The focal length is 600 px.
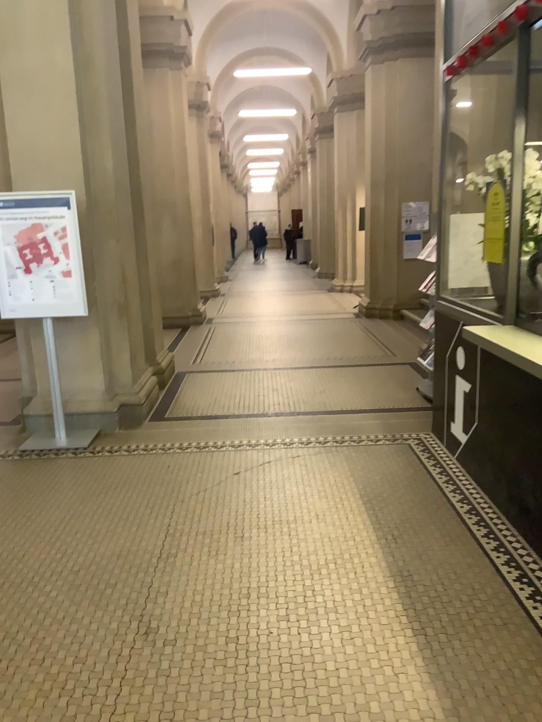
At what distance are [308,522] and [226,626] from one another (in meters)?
0.92

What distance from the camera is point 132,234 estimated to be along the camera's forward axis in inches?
191

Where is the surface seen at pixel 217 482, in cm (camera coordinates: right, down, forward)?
(-32, 80, 370)

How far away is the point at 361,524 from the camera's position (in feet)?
10.2

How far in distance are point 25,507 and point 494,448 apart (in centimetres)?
264

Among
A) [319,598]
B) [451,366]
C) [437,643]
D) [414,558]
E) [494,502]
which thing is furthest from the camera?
[451,366]

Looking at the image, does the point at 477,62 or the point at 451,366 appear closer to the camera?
the point at 477,62

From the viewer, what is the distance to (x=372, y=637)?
225 centimetres

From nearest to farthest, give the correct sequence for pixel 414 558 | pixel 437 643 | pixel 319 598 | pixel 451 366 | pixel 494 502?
pixel 437 643 < pixel 319 598 < pixel 414 558 < pixel 494 502 < pixel 451 366

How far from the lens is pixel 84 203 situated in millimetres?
4520

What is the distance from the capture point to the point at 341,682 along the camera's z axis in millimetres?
2039

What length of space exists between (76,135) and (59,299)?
1.21 metres

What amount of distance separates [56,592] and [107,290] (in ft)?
8.74

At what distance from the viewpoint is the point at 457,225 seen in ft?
13.4

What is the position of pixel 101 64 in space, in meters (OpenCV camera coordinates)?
(-1.24, -2.13, 4.44)

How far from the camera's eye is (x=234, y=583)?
103 inches

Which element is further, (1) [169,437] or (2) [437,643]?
(1) [169,437]

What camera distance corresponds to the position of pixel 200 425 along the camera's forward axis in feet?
15.3

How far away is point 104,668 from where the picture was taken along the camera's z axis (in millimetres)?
2139

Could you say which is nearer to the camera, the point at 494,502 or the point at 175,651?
the point at 175,651

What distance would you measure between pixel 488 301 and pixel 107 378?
2.98 meters

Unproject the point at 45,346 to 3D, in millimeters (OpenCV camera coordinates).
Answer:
(-1633, -45, 4375)

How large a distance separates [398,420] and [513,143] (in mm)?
2342
